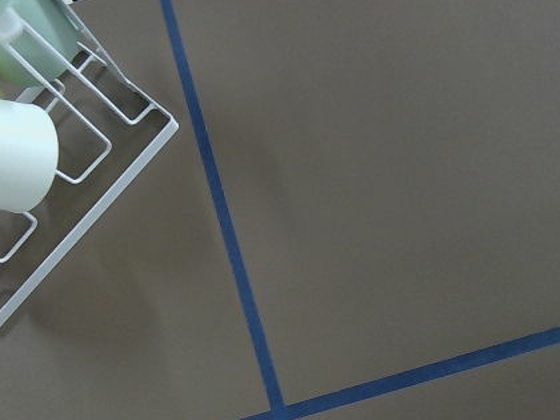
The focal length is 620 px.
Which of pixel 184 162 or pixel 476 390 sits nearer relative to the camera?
pixel 476 390

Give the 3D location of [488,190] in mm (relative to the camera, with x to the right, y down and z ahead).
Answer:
(142, -13, 434)

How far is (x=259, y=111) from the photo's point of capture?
48.8 cm

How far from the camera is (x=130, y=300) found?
17.95 inches

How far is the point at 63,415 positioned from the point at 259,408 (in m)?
0.15

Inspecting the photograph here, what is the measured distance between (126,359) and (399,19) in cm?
33.0

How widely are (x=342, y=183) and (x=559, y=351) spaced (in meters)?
0.18

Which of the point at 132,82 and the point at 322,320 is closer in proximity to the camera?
the point at 322,320

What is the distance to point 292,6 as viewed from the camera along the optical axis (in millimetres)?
514

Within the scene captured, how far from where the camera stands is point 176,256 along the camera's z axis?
0.46 metres

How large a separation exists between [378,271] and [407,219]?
0.04 metres

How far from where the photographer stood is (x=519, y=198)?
16.88 inches

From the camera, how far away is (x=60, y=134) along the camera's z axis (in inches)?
20.20

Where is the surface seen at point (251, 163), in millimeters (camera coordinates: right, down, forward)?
(-22, -35, 475)

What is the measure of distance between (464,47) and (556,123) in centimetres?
8.7

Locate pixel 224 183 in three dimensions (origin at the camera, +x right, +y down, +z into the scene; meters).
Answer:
(-0.042, -0.020, 0.473)

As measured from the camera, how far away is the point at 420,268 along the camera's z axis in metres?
0.42

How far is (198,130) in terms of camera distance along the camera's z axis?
19.41 inches

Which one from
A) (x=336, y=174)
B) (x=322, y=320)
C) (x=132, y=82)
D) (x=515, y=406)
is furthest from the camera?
(x=132, y=82)

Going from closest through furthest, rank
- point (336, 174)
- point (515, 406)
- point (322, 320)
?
1. point (515, 406)
2. point (322, 320)
3. point (336, 174)

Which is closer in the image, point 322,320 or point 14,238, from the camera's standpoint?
point 322,320

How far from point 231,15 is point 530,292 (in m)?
0.32

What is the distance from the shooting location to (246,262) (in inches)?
17.70
